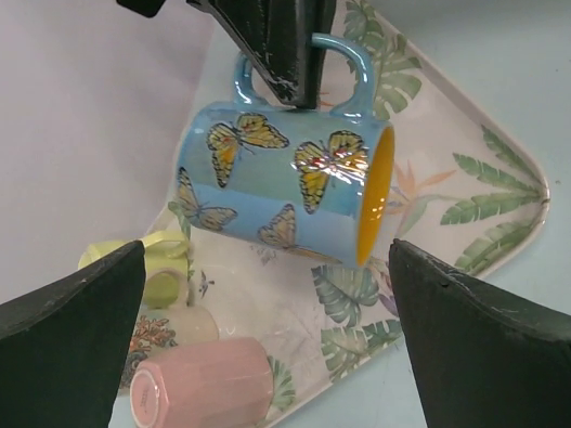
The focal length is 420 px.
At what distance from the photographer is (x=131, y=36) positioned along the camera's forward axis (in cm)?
51.1

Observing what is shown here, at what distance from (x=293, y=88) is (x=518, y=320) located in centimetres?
17.3

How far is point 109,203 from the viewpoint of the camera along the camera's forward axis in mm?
555

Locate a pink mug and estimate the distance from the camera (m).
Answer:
[198, 401], 0.346 m

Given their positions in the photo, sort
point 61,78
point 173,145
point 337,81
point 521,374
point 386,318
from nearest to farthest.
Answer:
1. point 521,374
2. point 386,318
3. point 337,81
4. point 61,78
5. point 173,145

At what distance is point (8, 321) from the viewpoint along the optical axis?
0.081 meters

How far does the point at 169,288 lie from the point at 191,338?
7.9 centimetres

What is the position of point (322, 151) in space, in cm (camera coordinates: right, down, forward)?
(1.8, -3.0, 20.5)

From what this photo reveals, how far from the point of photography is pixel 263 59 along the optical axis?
22.9 cm

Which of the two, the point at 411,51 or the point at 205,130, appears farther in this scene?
the point at 411,51

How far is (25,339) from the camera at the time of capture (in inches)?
3.03

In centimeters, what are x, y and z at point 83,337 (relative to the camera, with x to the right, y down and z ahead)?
(-4.8, 3.0, 10.0)

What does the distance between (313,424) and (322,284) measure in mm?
120

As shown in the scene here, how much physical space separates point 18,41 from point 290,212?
40.6cm

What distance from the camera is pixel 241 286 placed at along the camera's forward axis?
0.453 metres

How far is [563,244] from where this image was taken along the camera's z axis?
266 mm

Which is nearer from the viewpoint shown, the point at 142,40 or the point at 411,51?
the point at 411,51

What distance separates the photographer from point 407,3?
370 mm
